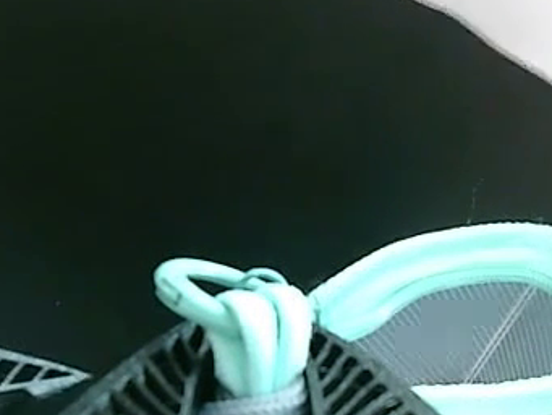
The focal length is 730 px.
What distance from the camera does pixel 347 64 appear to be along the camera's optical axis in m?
0.490

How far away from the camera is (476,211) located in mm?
427

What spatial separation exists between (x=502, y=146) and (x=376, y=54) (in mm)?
107

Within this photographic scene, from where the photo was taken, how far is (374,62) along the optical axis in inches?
19.34

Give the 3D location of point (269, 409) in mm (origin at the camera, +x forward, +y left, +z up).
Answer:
(104, 1, -29)

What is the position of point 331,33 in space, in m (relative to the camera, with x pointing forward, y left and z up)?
(0.505, -0.038, 0.120)

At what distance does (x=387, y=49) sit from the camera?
1.637ft

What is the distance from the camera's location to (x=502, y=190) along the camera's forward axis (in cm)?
43.7

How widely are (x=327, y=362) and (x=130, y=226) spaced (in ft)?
1.034

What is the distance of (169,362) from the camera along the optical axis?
0.112 m

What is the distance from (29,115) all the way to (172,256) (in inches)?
5.26

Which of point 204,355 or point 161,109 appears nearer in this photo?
point 204,355

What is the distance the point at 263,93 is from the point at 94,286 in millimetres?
165

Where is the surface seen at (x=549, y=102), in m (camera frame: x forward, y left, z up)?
(0.480, -0.182, 0.069)

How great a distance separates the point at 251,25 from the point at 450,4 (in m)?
0.147

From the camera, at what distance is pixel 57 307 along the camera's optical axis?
1.268 ft

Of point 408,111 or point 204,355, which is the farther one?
point 408,111

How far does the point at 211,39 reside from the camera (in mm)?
496

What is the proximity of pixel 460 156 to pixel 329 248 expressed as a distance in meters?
0.109

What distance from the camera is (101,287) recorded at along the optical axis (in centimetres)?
39.4
